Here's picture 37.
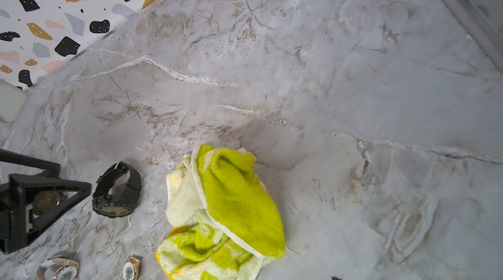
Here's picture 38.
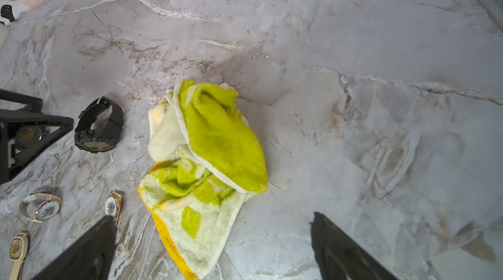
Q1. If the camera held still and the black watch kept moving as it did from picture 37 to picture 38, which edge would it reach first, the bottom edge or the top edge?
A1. the top edge

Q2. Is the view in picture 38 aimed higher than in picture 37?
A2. no

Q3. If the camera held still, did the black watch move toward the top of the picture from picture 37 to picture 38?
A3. yes

